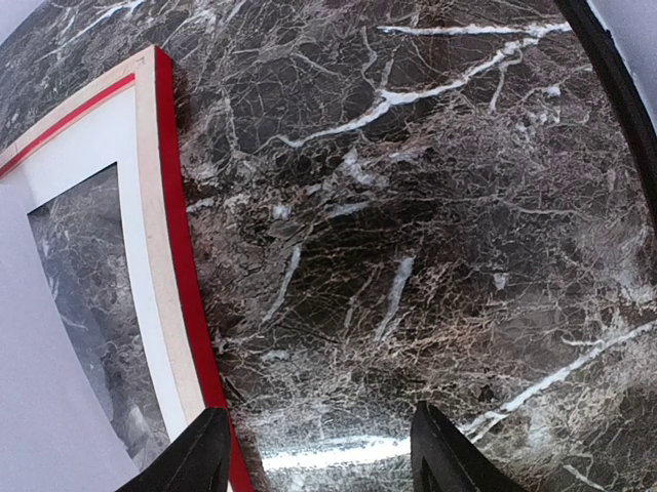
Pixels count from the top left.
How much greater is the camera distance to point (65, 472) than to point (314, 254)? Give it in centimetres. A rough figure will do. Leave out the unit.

4

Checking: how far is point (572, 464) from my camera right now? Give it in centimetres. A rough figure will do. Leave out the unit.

13

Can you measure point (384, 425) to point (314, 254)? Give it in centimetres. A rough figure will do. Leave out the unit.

9

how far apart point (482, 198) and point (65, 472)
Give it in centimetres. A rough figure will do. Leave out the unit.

38

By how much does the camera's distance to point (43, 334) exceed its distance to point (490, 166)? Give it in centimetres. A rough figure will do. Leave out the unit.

6

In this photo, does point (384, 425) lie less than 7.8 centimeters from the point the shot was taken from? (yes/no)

no

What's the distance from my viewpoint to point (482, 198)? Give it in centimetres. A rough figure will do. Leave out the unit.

15

